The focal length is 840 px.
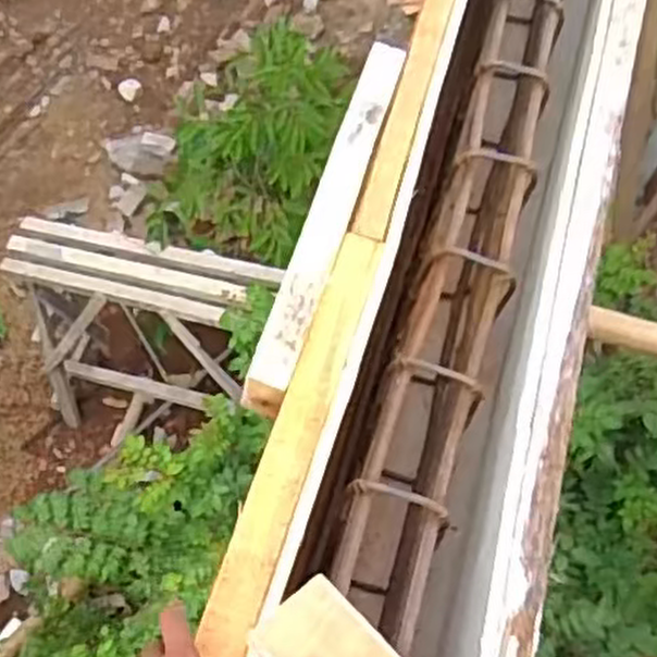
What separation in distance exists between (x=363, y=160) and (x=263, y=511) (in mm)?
377

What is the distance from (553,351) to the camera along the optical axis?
2.675ft

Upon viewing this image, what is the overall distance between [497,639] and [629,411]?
4.902 ft

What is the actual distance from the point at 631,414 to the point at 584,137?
123.5 centimetres

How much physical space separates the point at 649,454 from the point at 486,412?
1.20 metres

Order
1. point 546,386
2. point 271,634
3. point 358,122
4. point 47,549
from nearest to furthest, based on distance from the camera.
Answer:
point 271,634, point 546,386, point 358,122, point 47,549

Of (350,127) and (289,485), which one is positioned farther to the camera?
(350,127)

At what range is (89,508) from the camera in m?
2.28

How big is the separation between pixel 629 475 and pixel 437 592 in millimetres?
1236

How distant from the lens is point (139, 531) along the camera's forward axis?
2174mm

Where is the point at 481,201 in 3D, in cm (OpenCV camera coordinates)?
(20.4, -16.7, 121.9)

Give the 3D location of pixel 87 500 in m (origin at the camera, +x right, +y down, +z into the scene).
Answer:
(-0.683, 0.487, 2.283)

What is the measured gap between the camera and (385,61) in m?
0.94

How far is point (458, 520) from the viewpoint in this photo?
3.236 ft

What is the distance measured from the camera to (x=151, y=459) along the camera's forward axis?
2045 millimetres

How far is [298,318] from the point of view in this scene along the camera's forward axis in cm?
75.1

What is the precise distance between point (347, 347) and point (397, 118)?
0.900 feet

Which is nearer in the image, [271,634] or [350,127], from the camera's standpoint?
[271,634]

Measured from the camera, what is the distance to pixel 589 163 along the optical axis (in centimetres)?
94.4

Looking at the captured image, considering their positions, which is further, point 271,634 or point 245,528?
point 245,528

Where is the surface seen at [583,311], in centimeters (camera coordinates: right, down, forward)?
(24.2, -1.2, 85.0)

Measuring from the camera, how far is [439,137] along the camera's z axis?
138.7 cm

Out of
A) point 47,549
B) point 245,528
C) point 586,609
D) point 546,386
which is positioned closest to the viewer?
point 245,528
